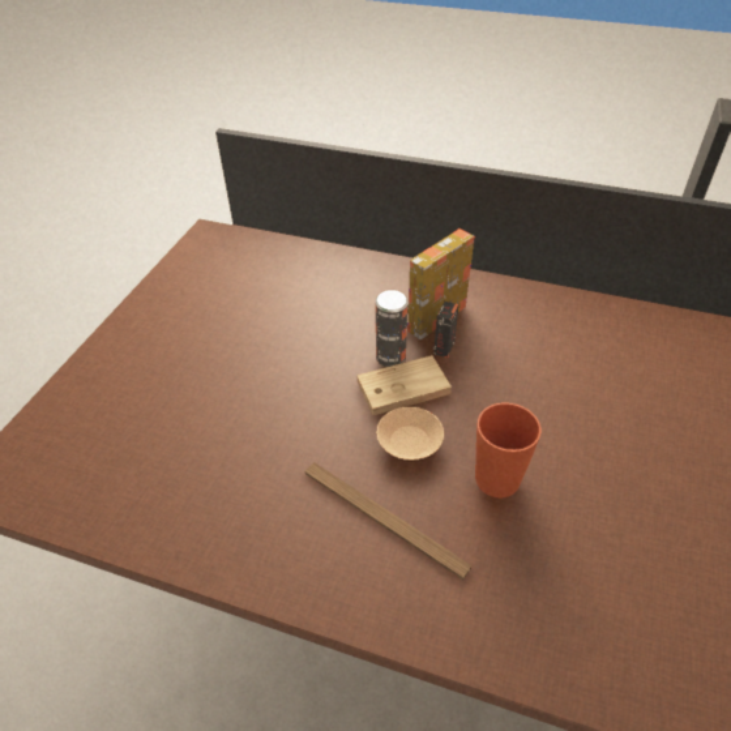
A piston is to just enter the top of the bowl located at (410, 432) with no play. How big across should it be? 0.101 m.
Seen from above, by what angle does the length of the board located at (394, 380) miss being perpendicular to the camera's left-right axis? 72 degrees.
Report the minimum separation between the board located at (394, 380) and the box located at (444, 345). 0.021 m.
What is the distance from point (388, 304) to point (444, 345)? 0.145 m.
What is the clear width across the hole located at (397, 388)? 0.024 m.
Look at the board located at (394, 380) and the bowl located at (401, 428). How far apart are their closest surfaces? 0.022 m.
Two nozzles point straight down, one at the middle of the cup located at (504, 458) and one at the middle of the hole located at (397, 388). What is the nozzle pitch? 0.222 m.
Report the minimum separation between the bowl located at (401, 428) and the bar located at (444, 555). 0.074 m.
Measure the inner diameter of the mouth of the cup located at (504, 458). 0.080 m.
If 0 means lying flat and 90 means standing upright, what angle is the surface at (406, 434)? 1 degree.
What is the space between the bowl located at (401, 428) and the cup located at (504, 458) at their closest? 0.058 m.
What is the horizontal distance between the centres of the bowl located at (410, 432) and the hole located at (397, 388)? 0.101 m.
